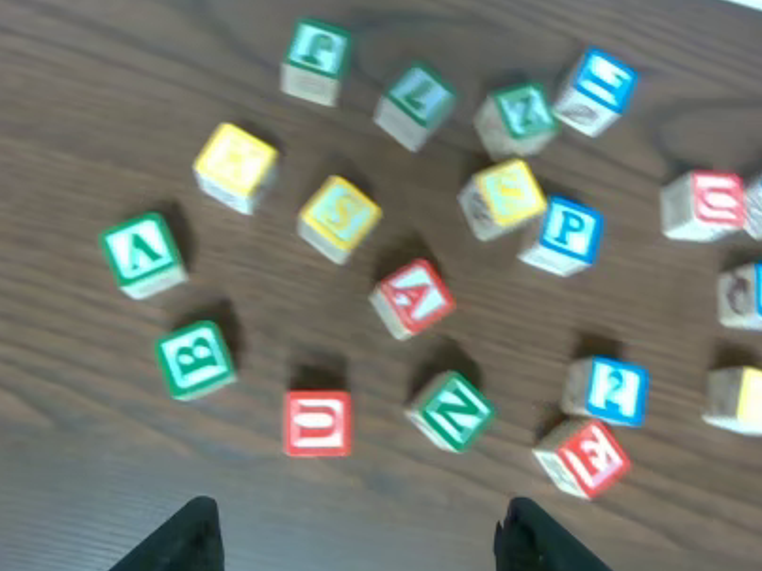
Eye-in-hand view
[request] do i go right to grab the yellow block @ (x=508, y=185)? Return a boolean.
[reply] True
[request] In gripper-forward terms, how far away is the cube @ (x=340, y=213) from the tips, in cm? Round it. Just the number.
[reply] 23
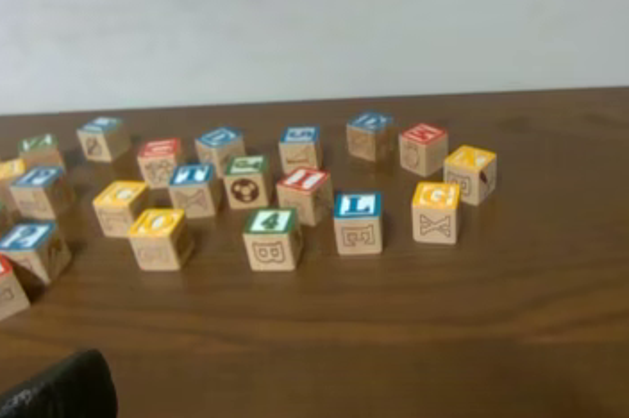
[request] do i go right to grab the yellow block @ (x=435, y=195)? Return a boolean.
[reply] True
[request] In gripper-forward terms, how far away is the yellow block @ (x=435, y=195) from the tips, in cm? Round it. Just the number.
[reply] 29
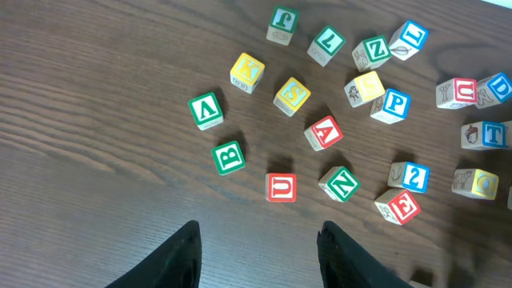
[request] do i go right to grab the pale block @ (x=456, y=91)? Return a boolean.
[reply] True
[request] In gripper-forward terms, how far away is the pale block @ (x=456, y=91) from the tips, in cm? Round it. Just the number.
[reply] 24
